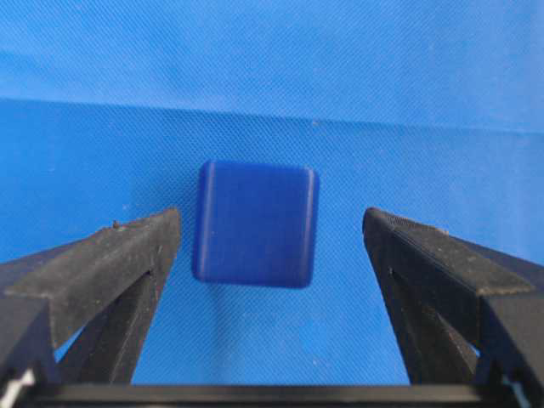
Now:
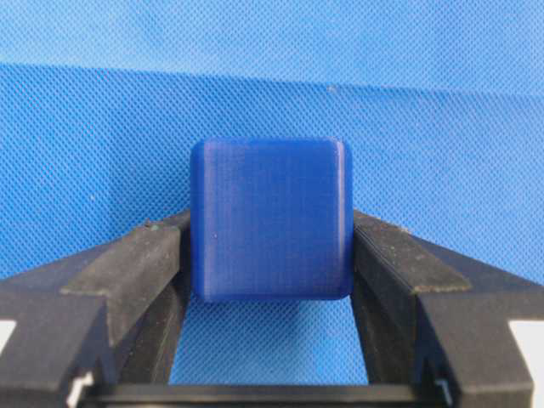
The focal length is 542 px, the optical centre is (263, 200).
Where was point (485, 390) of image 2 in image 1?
on the gripper
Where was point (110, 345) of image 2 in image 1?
on the gripper
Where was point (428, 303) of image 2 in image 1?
on the gripper
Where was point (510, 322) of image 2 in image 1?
moved
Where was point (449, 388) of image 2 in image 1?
on the gripper
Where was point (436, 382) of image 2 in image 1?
on the gripper
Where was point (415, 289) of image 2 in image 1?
on the gripper
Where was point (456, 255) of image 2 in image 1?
on the gripper
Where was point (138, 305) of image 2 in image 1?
on the gripper
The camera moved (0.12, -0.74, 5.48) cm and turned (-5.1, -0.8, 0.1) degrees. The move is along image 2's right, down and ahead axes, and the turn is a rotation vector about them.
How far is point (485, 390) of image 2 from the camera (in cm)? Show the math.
Same point in image 1: it moves with the camera, so can't triangulate
Depth by eye: about 7.5 cm
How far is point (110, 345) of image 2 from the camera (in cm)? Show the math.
Same point in image 1: it moves with the camera, so can't triangulate
Depth by eye: about 9.8 cm
